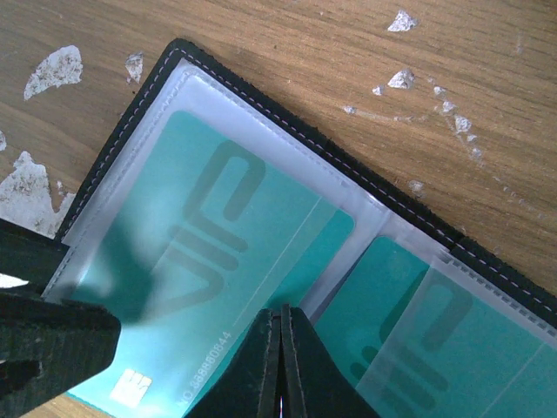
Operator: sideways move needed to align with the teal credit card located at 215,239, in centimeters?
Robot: left by 1.8 centimeters
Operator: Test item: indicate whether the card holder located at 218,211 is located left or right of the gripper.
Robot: left
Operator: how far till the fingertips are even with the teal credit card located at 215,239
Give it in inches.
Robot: 0.3 inches
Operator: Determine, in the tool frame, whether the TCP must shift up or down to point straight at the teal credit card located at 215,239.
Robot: up
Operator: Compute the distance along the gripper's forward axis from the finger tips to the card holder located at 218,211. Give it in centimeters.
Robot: 0.9 centimeters
